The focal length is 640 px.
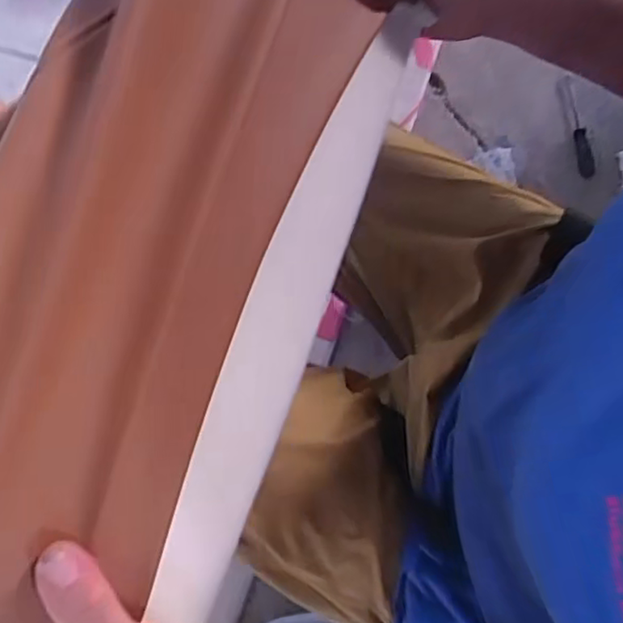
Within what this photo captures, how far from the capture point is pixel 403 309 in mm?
551

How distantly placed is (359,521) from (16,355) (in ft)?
0.885

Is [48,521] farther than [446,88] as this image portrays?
No

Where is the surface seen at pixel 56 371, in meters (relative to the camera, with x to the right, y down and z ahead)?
(-0.109, 0.026, 0.272)

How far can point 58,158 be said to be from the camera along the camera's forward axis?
0.252m

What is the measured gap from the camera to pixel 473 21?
44.6 centimetres

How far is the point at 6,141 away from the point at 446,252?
34.8cm

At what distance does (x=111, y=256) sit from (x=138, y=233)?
0.015m

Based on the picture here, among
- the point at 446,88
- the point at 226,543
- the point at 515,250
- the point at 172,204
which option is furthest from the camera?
the point at 446,88

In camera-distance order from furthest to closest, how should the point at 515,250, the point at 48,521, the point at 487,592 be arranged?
the point at 515,250 > the point at 487,592 > the point at 48,521

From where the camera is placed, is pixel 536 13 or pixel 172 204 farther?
pixel 536 13

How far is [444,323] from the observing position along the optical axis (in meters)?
0.512

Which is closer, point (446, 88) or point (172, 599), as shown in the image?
point (172, 599)

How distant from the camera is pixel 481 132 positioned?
0.941 m

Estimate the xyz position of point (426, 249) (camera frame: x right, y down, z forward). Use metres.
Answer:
(0.093, -0.050, 0.516)

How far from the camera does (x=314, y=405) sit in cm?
48.6

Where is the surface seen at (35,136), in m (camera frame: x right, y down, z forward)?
(-0.107, -0.068, 0.246)

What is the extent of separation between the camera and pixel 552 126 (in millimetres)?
924

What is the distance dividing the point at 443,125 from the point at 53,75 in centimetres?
77.8

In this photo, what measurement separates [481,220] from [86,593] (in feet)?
1.271

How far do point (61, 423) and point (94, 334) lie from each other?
1.58 inches

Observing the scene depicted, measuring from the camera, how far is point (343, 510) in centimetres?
44.3

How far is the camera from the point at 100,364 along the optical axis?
0.282 metres
